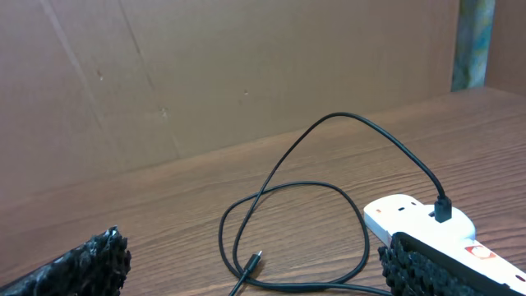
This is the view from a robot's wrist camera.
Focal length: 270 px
The TCP must translate sideways to align with the power strip at (391, 210), by 6.0 inches right.
The remaining forward travel before the fingers are even with the power strip at (391, 210) is 7.1 inches.
